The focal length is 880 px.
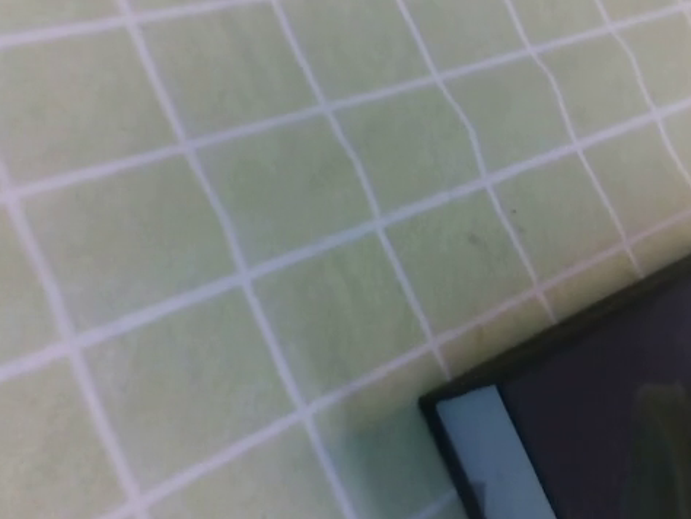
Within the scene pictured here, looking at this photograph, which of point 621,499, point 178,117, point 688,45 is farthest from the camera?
point 688,45

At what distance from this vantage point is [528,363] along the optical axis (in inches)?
8.81

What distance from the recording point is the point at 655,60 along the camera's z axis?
13.81 inches

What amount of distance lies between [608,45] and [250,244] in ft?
0.590

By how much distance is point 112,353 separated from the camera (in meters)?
0.215

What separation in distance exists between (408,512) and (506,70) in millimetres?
157

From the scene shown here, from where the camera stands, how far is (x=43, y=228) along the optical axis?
0.218 m

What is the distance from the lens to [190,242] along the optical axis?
234mm

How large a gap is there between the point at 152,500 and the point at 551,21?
227 millimetres

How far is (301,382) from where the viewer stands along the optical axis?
9.19 inches

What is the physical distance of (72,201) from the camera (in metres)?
0.224

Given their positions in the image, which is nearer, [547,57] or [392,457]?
[392,457]

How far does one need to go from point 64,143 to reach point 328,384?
0.304ft

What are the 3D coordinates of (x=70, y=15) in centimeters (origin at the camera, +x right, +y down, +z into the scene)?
(-7.4, -6.6, 24.3)

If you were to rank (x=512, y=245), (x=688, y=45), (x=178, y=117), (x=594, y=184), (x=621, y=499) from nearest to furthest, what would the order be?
(x=621, y=499), (x=178, y=117), (x=512, y=245), (x=594, y=184), (x=688, y=45)

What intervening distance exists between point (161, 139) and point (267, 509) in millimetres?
102

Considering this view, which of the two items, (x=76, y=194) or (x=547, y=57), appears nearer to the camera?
(x=76, y=194)

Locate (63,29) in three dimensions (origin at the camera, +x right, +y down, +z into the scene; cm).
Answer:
(-7.5, -6.2, 24.0)

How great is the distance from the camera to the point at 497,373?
0.733ft

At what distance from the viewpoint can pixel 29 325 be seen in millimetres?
209

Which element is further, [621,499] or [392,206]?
[392,206]

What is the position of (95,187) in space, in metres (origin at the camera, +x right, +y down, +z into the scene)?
(-0.064, -0.018, 0.228)

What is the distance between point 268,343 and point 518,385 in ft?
0.215
